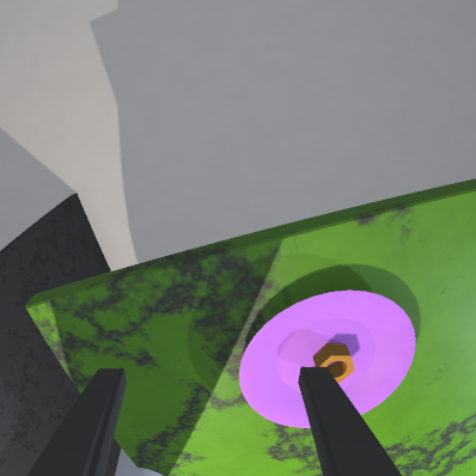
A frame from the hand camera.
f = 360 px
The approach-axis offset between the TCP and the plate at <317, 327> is 21.4 cm.
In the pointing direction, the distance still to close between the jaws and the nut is 19.5 cm.
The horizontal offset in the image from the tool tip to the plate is 10.7 cm right.
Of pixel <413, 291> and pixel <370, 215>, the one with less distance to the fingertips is pixel <370, 215>.
